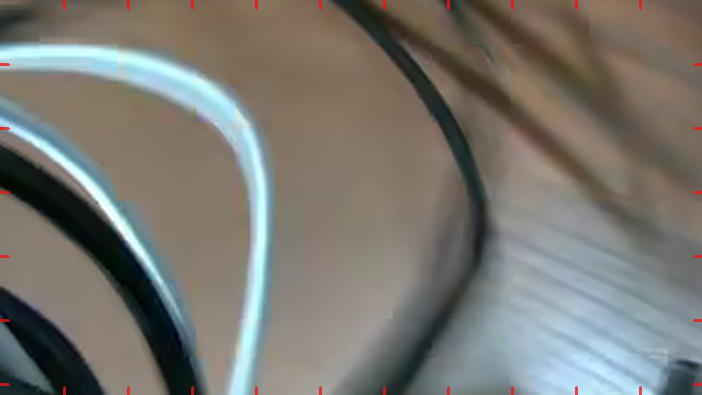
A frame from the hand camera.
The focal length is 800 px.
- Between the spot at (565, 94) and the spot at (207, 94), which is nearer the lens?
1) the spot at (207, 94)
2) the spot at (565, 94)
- 2) the spot at (565, 94)
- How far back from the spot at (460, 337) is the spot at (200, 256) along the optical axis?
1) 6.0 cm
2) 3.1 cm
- 1) 6.0 cm
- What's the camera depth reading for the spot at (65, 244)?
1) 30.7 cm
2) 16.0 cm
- 1) 30.7 cm
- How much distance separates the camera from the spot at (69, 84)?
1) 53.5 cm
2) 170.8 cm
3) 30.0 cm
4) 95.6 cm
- 3) 30.0 cm
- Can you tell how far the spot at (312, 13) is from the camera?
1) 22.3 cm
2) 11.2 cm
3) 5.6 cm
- 1) 22.3 cm
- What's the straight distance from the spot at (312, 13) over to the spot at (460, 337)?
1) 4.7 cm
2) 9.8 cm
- 2) 9.8 cm
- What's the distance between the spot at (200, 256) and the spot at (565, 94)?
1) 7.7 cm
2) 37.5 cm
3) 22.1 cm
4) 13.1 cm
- 4) 13.1 cm
